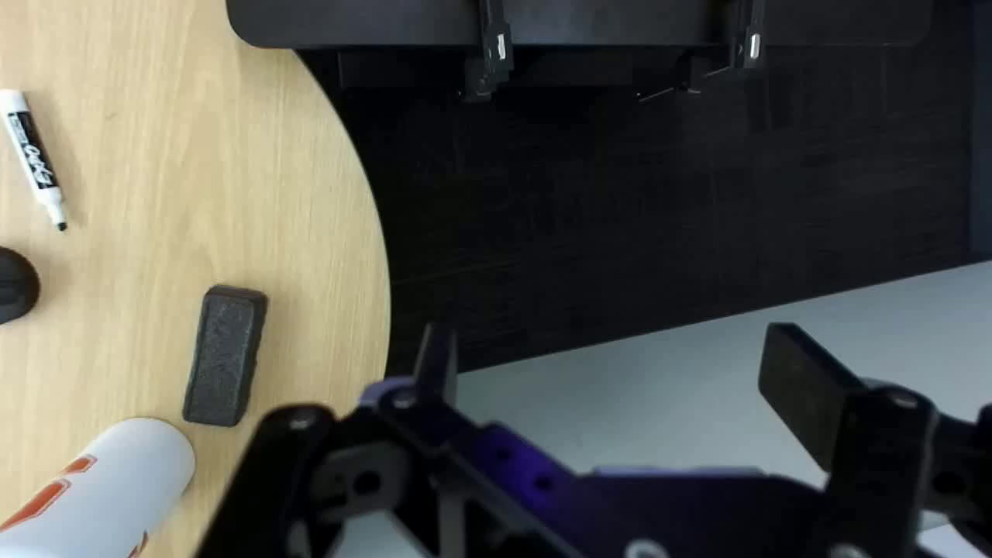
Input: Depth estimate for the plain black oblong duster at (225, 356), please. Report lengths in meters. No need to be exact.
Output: 0.52 meters
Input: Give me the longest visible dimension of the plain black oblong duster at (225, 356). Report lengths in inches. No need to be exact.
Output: 5 inches
